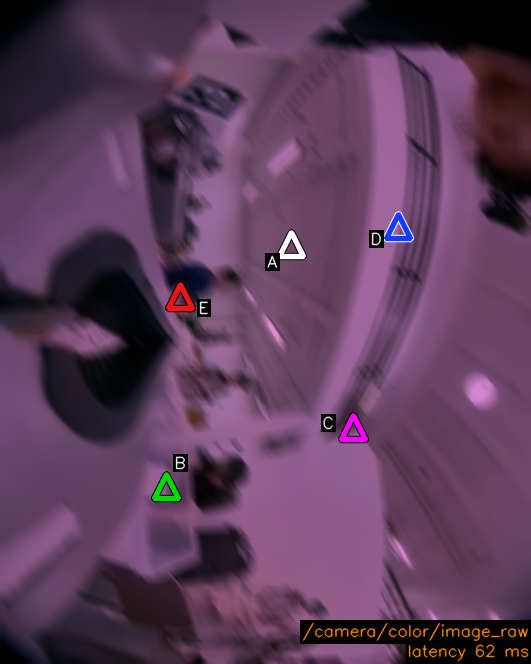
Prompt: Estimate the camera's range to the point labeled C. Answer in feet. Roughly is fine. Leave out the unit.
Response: 11

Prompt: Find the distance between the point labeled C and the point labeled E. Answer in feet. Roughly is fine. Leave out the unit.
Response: 13

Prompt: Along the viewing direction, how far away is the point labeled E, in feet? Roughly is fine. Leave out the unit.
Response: 4

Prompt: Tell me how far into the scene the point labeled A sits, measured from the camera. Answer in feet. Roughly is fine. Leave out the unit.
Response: 10

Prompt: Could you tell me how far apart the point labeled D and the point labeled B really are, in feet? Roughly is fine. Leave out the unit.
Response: 8

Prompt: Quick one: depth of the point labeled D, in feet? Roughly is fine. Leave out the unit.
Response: 4

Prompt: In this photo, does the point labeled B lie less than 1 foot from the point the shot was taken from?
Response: nope

